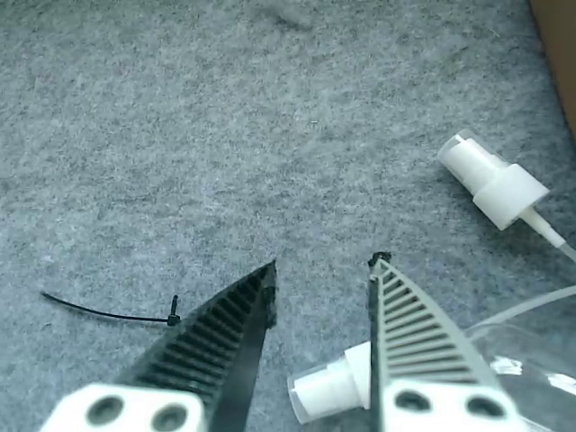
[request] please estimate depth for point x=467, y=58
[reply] about 198 millimeters
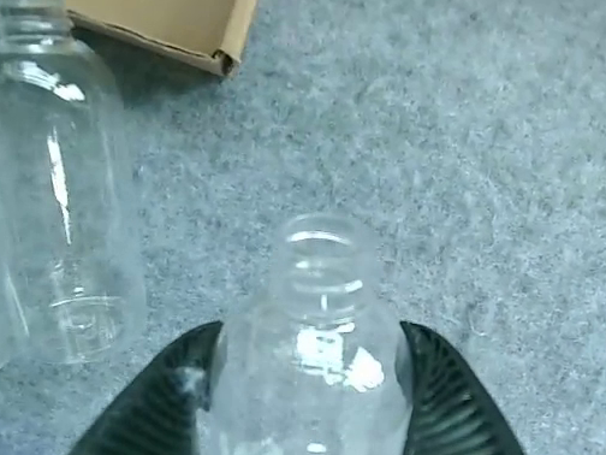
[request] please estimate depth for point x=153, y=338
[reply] about 211 millimeters
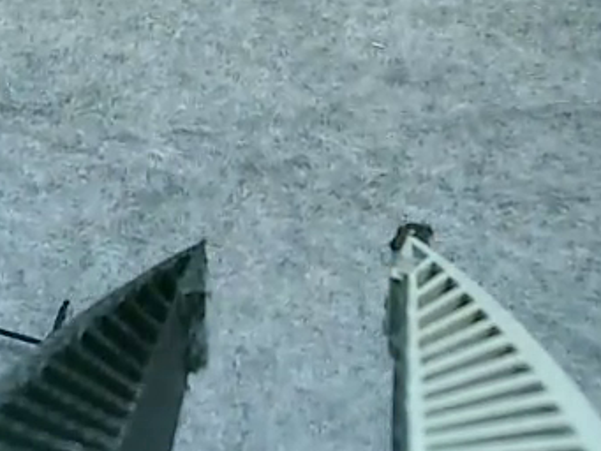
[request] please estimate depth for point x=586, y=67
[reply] about 215 millimeters
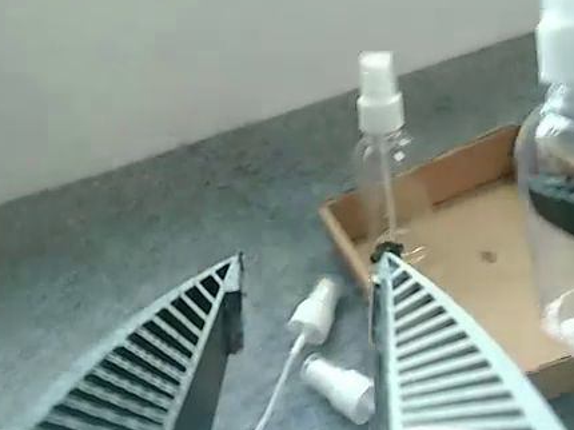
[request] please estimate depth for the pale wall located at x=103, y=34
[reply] about 471 millimeters
